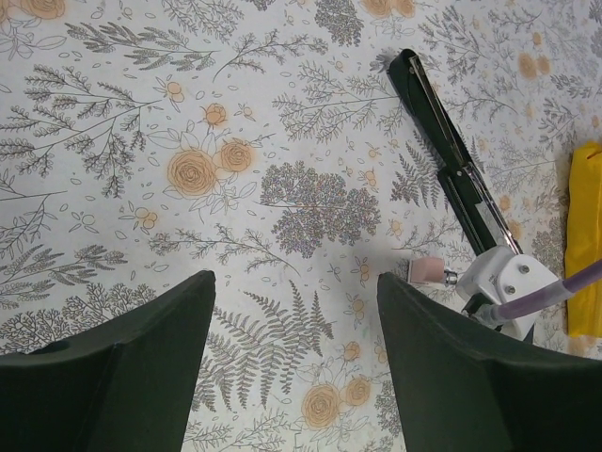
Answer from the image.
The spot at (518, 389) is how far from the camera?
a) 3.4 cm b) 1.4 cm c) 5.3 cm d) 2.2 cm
c
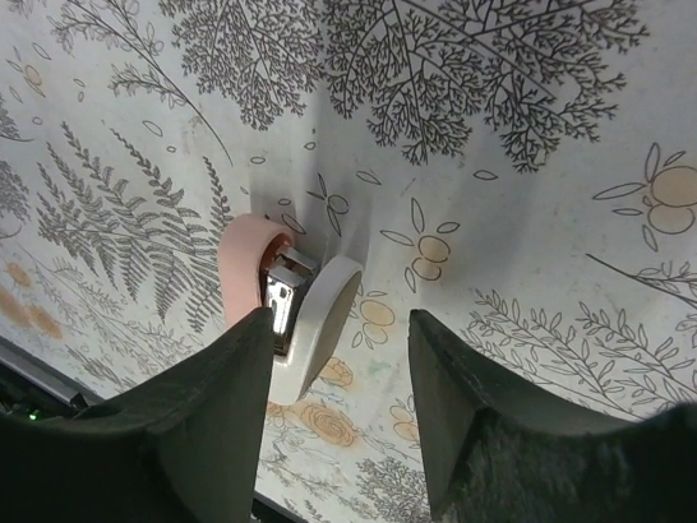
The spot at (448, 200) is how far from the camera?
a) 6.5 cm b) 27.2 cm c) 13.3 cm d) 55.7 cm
c
